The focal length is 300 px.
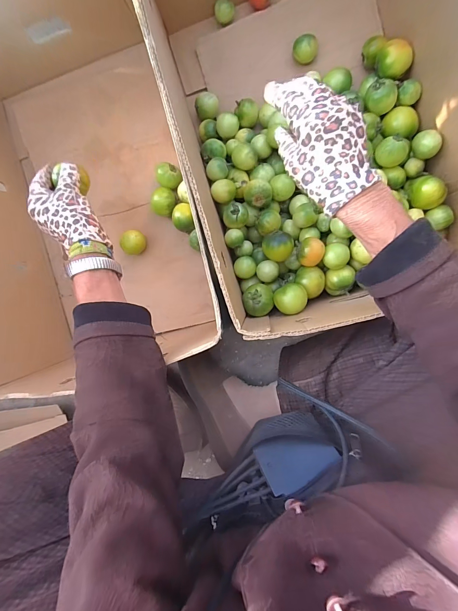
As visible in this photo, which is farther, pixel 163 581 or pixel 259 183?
pixel 259 183

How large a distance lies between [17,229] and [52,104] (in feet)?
0.802

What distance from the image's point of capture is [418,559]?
19.2 cm

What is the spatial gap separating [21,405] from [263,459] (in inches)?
23.18

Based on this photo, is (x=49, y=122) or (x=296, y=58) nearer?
(x=296, y=58)

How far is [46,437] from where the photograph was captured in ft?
1.266

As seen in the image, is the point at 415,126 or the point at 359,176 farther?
the point at 415,126

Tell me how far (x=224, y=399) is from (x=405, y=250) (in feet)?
1.076

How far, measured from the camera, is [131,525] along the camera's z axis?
0.209m

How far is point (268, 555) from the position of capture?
0.651ft

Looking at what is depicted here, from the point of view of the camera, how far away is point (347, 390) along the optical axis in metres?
0.393

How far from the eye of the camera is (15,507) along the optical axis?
0.279m

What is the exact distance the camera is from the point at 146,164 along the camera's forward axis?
550 mm

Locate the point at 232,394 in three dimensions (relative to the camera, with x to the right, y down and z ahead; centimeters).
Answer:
(0.6, 14.1, 47.3)

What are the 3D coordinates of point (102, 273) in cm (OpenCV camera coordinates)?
(-15.0, -3.8, 35.3)

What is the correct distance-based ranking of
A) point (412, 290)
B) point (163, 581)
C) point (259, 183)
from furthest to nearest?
1. point (259, 183)
2. point (412, 290)
3. point (163, 581)

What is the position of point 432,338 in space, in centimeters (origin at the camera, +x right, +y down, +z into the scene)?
(18.8, 3.0, 27.5)

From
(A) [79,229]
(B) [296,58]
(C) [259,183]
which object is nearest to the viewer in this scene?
(A) [79,229]

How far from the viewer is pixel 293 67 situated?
0.503 meters

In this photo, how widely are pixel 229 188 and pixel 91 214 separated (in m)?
0.195

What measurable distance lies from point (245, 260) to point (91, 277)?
0.713 feet

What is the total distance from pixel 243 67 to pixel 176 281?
0.390 m

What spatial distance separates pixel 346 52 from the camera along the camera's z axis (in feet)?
1.590
